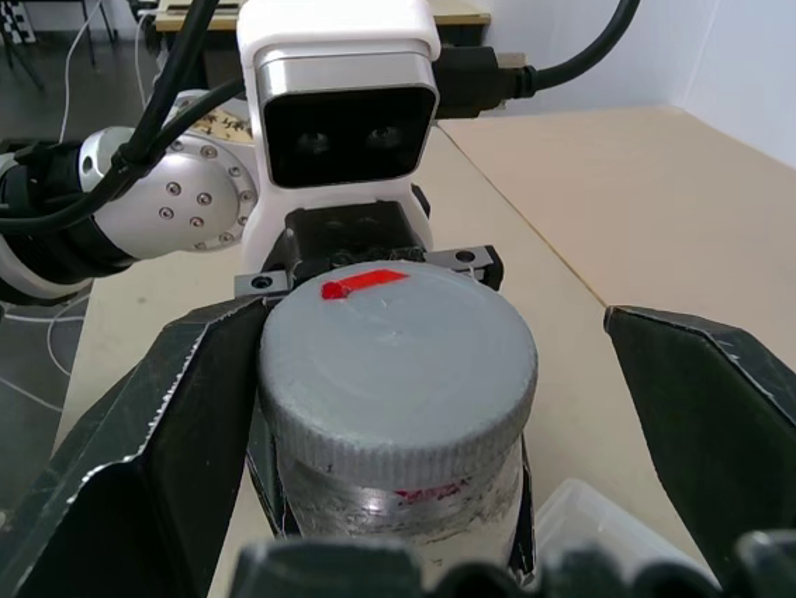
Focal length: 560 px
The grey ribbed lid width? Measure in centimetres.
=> 4.3
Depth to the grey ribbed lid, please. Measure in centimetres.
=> 9.2
